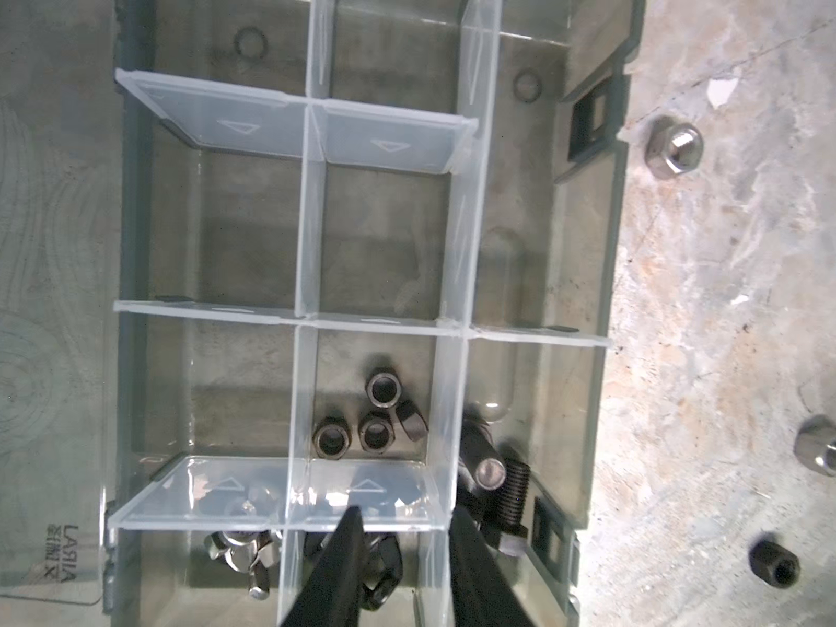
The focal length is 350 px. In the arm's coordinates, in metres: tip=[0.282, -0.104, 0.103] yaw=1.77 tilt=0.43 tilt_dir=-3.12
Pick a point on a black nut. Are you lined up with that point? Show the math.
Black nut: pixel (773, 560)
Going straight down, the gripper lands at: (389, 419)
Gap right in the picture ≈ 0.231 m
Gap up in the picture ≈ -0.090 m
Picture right, in the arm's axes = (cos(yaw), sin(yaw)) = (cos(1.77), sin(1.77)) = (-0.198, 0.980)
Picture up, in the arm's axes = (-sin(yaw), cos(yaw)) = (-0.980, -0.198)
Move = gap right · picture right + gap up · picture up = 0.231 · (-0.198, 0.980) + (-0.090) · (-0.980, -0.198) = (0.042, 0.244) m
Target = tip + move = (0.282, -0.104) + (0.042, 0.244) = (0.324, 0.140) m
Distance to move = √(0.042² + 0.244²) = 0.248 m
Lined up (within 0.02 m)? 0.248 ≥ 0.02, so no
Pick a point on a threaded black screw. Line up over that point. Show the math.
Threaded black screw: pixel (511, 495)
Going straight down, the gripper lands at: (389, 419)
Gap right in the picture ≈ 0.063 m
Gap up in the picture ≈ -0.038 m
Picture right, in the arm's axes = (cos(yaw), sin(yaw)) = (cos(1.77), sin(1.77)) = (-0.198, 0.980)
Picture up, in the arm's axes = (-sin(yaw), cos(yaw)) = (-0.980, -0.198)
Move = gap right · picture right + gap up · picture up = 0.063 · (-0.198, 0.980) + (-0.038) · (-0.980, -0.198) = (0.025, 0.069) m
Target = tip + move = (0.282, -0.104) + (0.025, 0.069) = (0.307, -0.035) m
Distance to move = √(0.025² + 0.069²) = 0.073 m
Lined up before the move (within 0.02 m)? 0.073 ≥ 0.02, so no
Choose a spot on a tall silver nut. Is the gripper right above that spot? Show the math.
Tall silver nut: pixel (675, 149)
Going straight down, the gripper lands at: (389, 419)
Gap right in the picture ≈ 0.156 m
Gap up in the picture ≈ 0.133 m
Picture right, in the arm's axes = (cos(yaw), sin(yaw)) = (cos(1.77), sin(1.77)) = (-0.198, 0.980)
Picture up, in the arm's axes = (-sin(yaw), cos(yaw)) = (-0.980, -0.198)
Move = gap right · picture right + gap up · picture up = 0.156 · (-0.198, 0.980) + 0.133 · (-0.980, -0.198) = (-0.161, 0.127) m
Target = tip + move = (0.282, -0.104) + (-0.161, 0.127) = (0.121, 0.023) m
Distance to move = √((-0.161)² + 0.127²) = 0.205 m
Lined up (within 0.02 m)? 0.205 ≥ 0.02, so no
